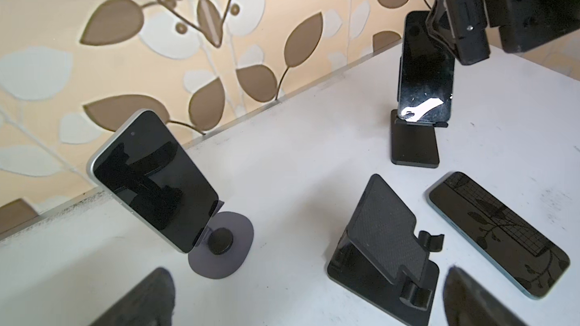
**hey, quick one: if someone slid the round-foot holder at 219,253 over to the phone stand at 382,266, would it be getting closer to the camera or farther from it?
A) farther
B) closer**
B

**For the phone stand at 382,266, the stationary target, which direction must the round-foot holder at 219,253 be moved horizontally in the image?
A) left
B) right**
B

